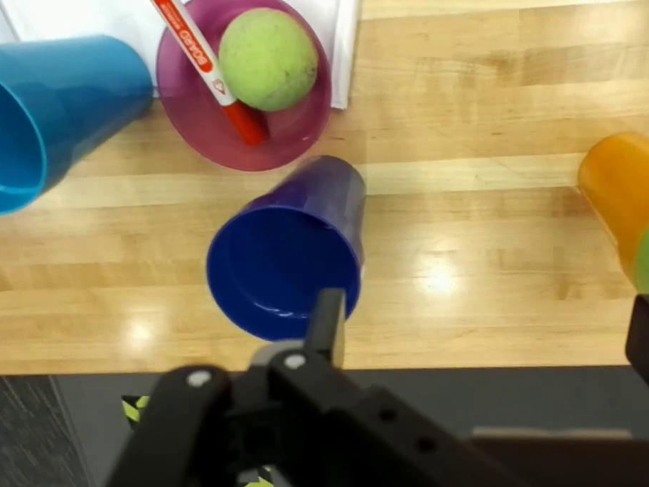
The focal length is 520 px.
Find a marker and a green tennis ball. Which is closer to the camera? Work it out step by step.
Marker: at (243, 116), depth ≈ 37.3 cm
Green tennis ball: at (269, 54), depth ≈ 32.0 cm
Comparison: 32.0 < 37.3
Answer: green tennis ball
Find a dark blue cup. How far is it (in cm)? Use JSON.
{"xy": [284, 253], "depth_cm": 33.5}
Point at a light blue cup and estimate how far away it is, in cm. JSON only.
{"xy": [38, 98], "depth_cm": 27.0}
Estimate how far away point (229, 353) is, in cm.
49.5
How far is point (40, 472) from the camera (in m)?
1.88
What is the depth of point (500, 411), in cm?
164.1
